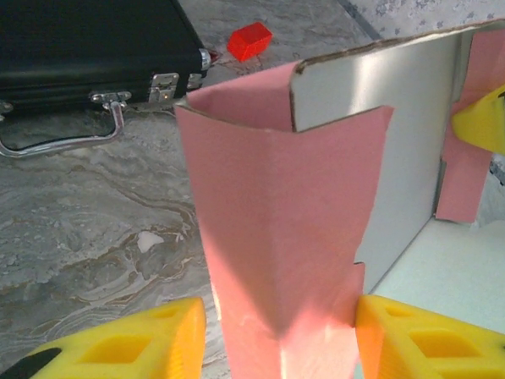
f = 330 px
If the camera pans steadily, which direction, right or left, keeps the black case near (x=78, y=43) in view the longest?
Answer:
left
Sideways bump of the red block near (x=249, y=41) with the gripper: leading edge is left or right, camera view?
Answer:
left
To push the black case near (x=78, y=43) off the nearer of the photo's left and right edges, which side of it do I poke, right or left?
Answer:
right
